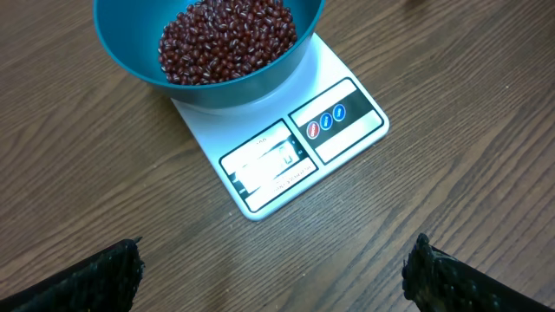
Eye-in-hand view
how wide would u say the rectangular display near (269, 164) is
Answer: 6.8 centimeters
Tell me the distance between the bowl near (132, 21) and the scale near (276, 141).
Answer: 15.6 centimeters
